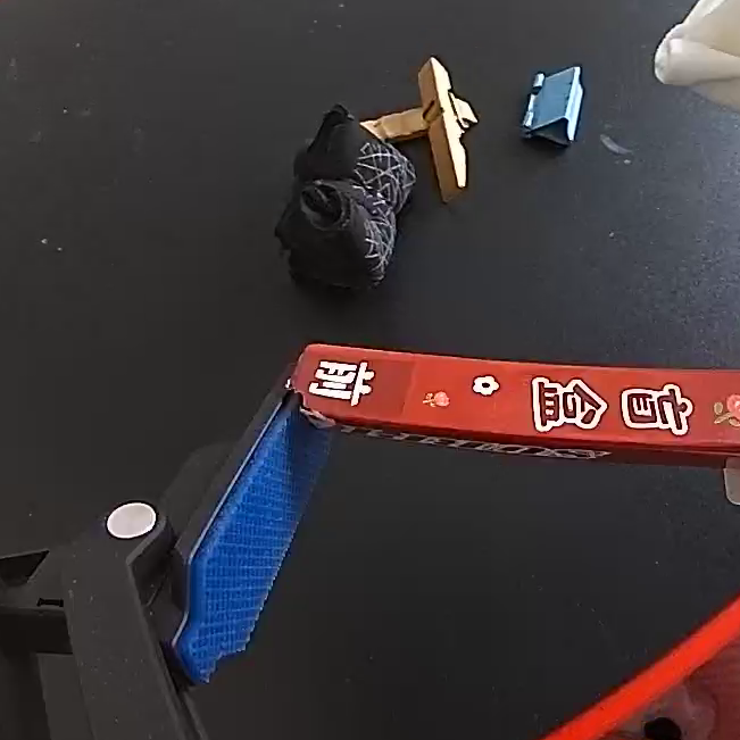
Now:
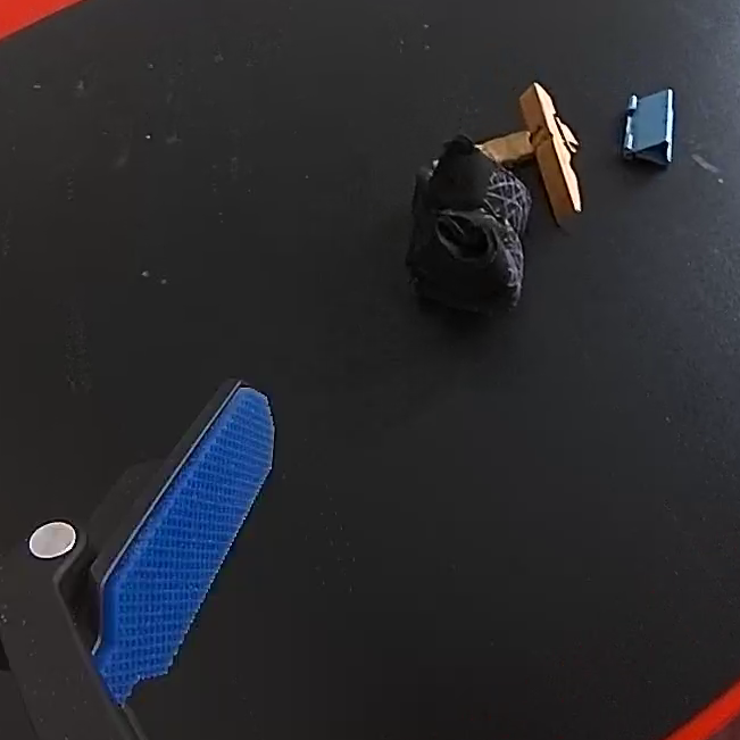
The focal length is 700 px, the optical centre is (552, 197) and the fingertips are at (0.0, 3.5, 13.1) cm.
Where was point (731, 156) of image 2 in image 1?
[644, 138]
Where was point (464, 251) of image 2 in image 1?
[322, 220]
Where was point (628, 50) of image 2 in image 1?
[552, 34]
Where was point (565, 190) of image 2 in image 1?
[451, 166]
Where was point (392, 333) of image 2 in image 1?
[263, 306]
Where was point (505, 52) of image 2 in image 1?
[422, 35]
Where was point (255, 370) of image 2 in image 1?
[140, 344]
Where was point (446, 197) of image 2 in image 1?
[320, 167]
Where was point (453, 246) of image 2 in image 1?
[314, 214]
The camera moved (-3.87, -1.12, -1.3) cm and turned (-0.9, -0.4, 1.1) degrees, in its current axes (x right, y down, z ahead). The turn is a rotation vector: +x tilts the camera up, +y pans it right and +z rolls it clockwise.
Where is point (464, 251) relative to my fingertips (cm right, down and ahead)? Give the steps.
Same point in image 1: (322, 220)
Lens distortion: small
Without the rotation = (322, 220) rotated by (0.9, 0.4, -1.1) degrees = (328, 213)
Shift in x = 328 - 464 = -136 px
Pixels from centre = 328 - 552 = -224 px
Depth = (focal length * move right - pixels from centre * move ahead) / shift = (700 * (-3.87) - (-224) * (-1.3)) / (-136) = (-2709 - 291.2) / (-136) = -3000.2 / (-136) = 22.1 cm
Right of the camera = (x - centre x) * depth / focal length = (464 - 552) * 22.1 / 700 = -2.8 cm
Down from the camera = (y - centre y) * depth / focal length = (251 - 197) * 22.1 / 700 = 1.7 cm
Offset = (right, down, depth) - fingertips = (-2.8, 1.7, 22.1) - (0.0, 3.5, 13.1) = (-2.8, -1.8, 9.0) cm
Would closing now pinch that exact spot? no
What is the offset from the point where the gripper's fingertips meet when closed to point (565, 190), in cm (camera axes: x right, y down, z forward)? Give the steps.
Same point in image 1: (451, 166)
Lens distortion: small
Without the rotation = (451, 166) rotated by (0.9, 0.4, -1.1) degrees = (455, 157)
Shift in x = 455 - 565 = -110 px
Pixels from centre = 455 - 552 = -97 px
Depth = (focal length * move right - pixels from centre * move ahead) / shift = (700 * (-3.87) - (-97) * (-1.3)) / (-110) = (-2709 - 126.1) / (-110) = -2835.1 / (-110) = 25.8 cm
Right of the camera = (x - centre x) * depth / focal length = (565 - 552) * 25.8 / 700 = 0.5 cm
Down from the camera = (y - centre y) * depth / focal length = (190 - 197) * 25.8 / 700 = -0.3 cm
Offset = (right, down, depth) - fingertips = (0.5, -0.3, 25.8) - (0.0, 3.5, 13.1) = (0.5, -3.8, 12.7) cm
Would closing now pinch that exact spot? no
